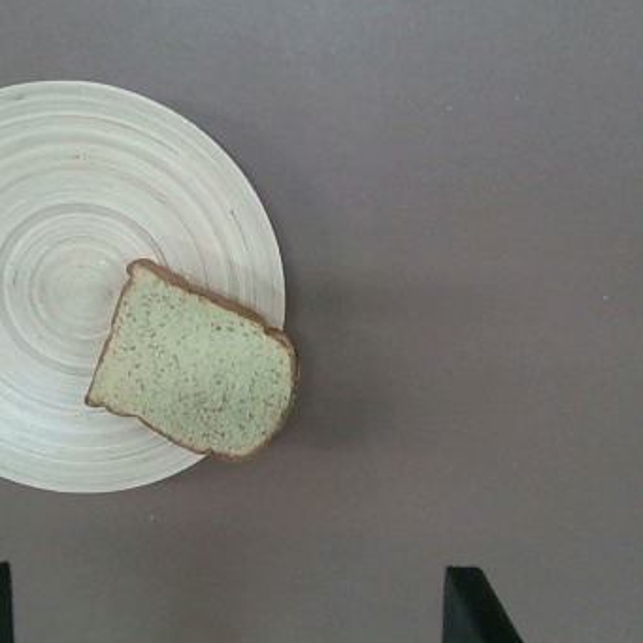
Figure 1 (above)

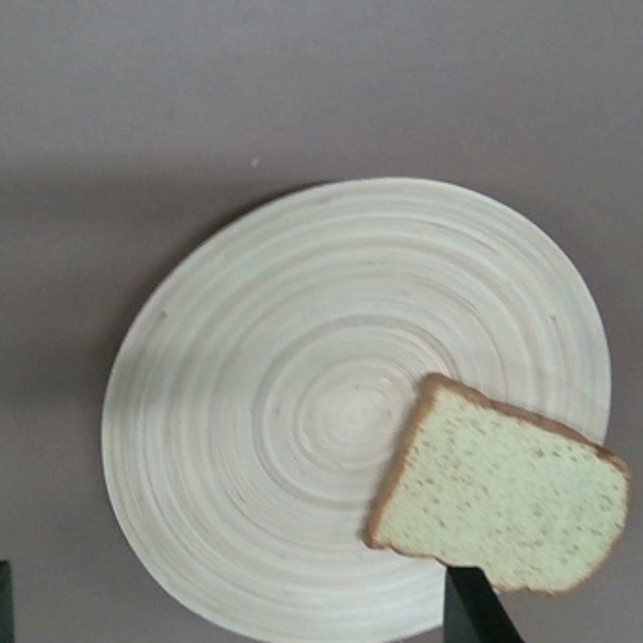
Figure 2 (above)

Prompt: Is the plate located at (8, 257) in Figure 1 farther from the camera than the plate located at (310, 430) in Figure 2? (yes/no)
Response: Yes

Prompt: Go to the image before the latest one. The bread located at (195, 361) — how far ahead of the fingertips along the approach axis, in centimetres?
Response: 35.1 cm

